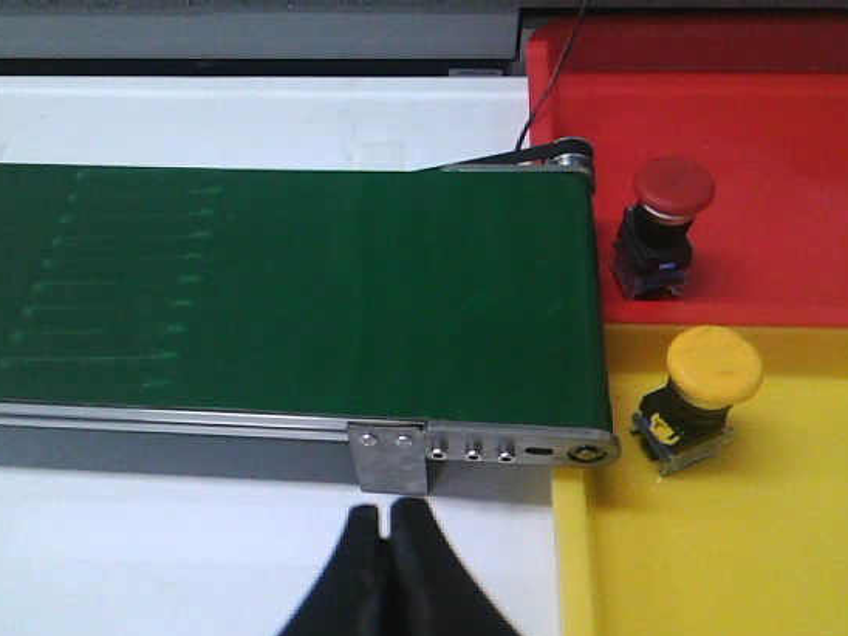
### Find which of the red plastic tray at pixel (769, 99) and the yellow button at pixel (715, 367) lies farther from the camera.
The red plastic tray

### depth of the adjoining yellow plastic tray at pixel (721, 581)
Approx. 34.3 cm

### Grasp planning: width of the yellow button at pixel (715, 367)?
Approx. 3.6 cm

